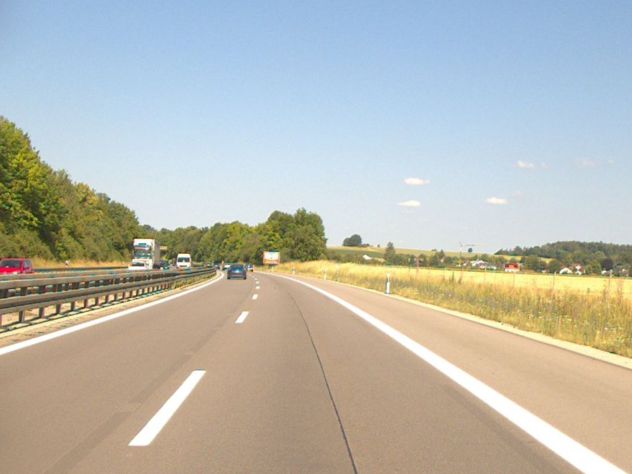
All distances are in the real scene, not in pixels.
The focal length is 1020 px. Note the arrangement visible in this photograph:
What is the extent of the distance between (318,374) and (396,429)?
4.69 meters

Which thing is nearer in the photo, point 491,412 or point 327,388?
point 491,412

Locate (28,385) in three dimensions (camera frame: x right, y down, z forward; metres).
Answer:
(-3.52, 1.74, 12.48)

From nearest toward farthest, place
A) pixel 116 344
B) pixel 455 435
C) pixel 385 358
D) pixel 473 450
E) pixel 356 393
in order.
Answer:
pixel 473 450 → pixel 455 435 → pixel 356 393 → pixel 385 358 → pixel 116 344

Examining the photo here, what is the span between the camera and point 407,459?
7.84 m

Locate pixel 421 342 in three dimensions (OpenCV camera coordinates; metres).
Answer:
(1.99, 1.90, 19.22)

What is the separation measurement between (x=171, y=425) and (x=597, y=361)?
28.4 feet

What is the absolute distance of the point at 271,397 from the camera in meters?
11.5

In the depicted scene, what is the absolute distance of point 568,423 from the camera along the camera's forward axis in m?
9.81

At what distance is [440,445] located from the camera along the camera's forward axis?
8.56 metres

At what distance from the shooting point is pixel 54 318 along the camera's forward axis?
84.7 ft

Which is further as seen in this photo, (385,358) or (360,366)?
(385,358)

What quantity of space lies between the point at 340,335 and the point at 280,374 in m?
7.25

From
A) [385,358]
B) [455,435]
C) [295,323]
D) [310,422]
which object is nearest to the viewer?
[455,435]

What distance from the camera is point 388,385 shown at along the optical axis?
41.5 ft

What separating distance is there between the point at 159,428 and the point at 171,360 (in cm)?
652

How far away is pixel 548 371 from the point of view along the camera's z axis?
1442 centimetres

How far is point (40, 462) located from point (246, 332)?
46.4 ft

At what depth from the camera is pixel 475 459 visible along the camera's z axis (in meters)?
7.95

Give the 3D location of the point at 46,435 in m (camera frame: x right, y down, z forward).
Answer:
(-2.37, 1.66, 8.93)

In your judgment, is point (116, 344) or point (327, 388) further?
point (116, 344)

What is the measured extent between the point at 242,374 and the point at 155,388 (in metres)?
1.84

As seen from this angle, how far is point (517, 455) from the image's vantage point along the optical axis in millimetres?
8042
